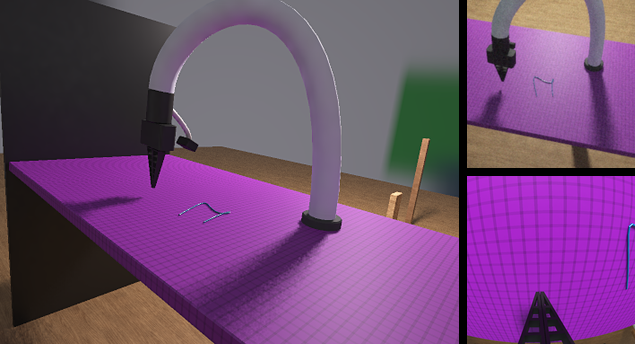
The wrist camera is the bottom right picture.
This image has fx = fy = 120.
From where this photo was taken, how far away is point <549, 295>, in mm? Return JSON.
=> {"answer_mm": 167}
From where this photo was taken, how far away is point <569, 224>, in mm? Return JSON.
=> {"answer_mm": 123}
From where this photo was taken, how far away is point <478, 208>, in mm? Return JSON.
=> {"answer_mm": 101}
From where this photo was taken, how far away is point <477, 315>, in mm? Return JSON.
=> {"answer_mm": 181}
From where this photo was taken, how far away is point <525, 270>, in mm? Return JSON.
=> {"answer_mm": 143}
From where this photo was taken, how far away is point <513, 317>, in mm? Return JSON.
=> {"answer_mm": 187}
